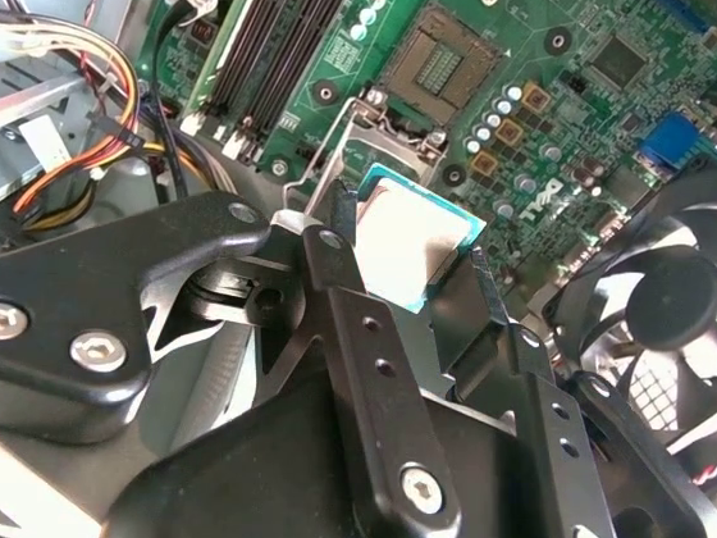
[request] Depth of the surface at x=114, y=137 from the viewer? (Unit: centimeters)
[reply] ~20.7 cm.
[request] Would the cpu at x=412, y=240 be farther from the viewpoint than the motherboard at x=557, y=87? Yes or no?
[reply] No.
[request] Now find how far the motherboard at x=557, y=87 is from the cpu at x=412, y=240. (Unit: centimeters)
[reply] ~13.8 cm.
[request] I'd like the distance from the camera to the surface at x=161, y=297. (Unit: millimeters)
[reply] ~87 mm.
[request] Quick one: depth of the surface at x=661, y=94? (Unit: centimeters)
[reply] ~23.4 cm.
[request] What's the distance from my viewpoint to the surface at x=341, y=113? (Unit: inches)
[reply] ~9.3 in.
